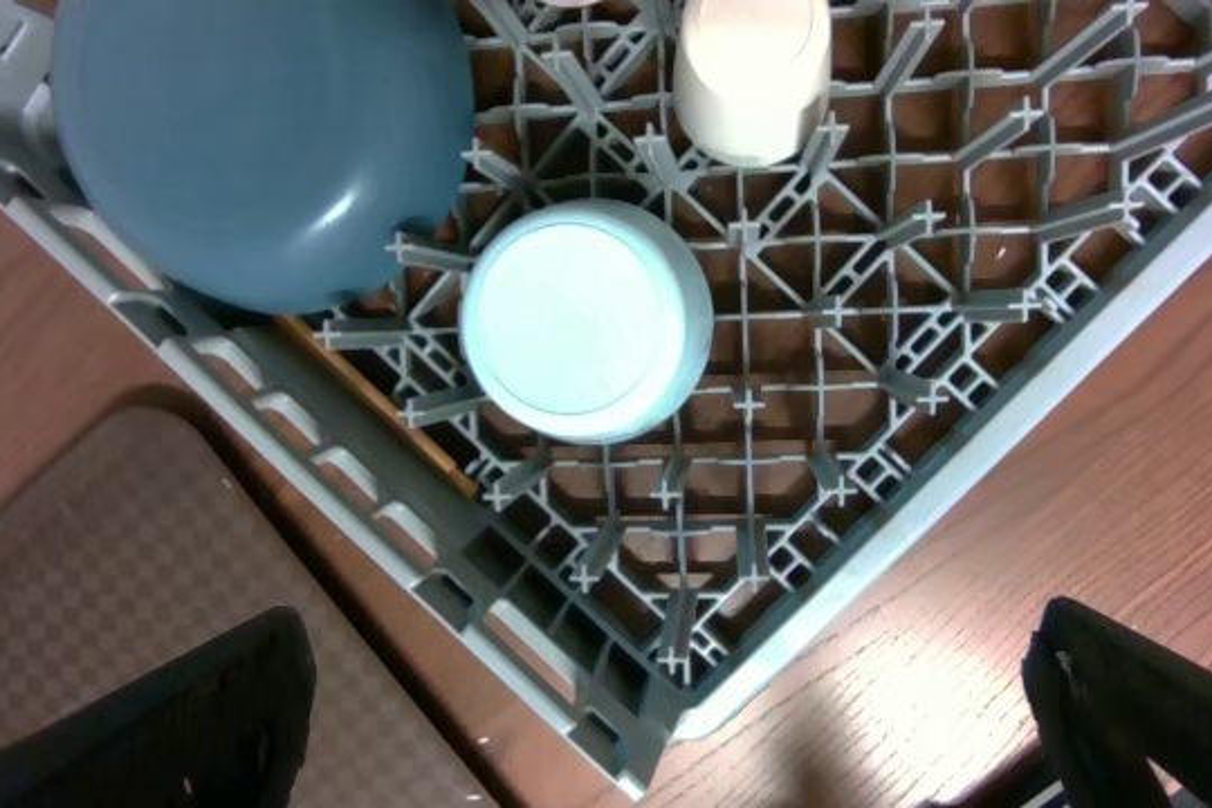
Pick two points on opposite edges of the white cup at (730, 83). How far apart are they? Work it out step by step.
Actual size ≈ 6.3 cm
Edge pixels: (674, 83), (827, 83)
Size in the image = 827 - 674 = 153 px
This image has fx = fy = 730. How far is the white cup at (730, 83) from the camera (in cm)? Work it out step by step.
Depth = focal length · actual size / size in the image = 730 · 6.3 / 153 = 30.1 cm
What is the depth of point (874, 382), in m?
0.376
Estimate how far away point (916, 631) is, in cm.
40.7
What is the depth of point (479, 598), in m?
0.349
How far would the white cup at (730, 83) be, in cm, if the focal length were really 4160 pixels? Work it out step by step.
Depth = focal length · actual size / size in the image = 4160 · 6.3 / 153 = 171.3 cm
